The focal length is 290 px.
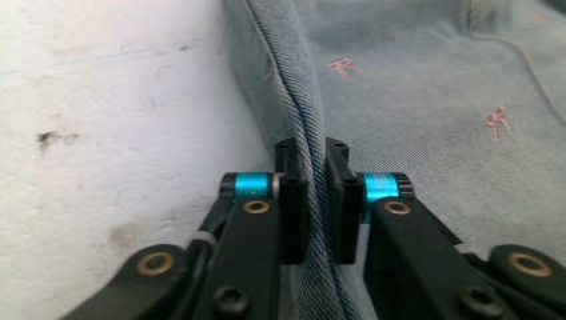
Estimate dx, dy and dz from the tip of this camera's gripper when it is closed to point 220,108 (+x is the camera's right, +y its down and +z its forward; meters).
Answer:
(-0.039, -0.026, 0.024)

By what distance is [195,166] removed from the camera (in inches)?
4.61

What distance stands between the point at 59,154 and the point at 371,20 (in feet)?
0.606

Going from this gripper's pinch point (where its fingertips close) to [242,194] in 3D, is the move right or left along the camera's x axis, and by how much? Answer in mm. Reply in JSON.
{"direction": "left", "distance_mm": 22}

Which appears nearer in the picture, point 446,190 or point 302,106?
point 302,106

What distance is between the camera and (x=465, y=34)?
206 mm

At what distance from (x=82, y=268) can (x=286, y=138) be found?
0.254 feet

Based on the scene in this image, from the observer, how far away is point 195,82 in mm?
141

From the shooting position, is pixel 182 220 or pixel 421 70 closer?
pixel 182 220

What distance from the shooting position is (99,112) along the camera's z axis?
0.121m

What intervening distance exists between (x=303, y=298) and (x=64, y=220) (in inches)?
3.24

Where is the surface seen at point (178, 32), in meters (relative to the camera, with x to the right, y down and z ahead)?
(-0.058, -0.070, 0.158)

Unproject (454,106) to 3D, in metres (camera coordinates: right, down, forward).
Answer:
(0.104, -0.033, 0.174)

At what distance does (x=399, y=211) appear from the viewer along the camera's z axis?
73mm

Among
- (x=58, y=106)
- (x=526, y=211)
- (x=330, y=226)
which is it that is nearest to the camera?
(x=330, y=226)

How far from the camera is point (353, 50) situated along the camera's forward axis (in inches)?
7.19

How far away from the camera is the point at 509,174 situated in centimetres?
15.7

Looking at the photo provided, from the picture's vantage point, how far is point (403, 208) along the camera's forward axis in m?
0.075

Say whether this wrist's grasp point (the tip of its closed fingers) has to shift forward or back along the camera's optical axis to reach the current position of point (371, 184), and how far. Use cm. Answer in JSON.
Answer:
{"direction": "back", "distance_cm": 2.8}

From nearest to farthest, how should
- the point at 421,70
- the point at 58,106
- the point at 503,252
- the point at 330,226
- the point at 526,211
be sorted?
the point at 503,252
the point at 330,226
the point at 58,106
the point at 526,211
the point at 421,70

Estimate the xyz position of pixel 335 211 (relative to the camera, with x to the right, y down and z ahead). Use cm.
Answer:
(1.5, 1.5, 8.3)

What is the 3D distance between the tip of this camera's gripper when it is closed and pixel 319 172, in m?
0.020

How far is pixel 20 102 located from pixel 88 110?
25 mm

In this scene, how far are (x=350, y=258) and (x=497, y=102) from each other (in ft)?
0.543

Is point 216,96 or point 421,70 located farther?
point 421,70

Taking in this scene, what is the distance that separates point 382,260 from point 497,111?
0.165m

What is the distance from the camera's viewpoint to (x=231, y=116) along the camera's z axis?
0.442 feet
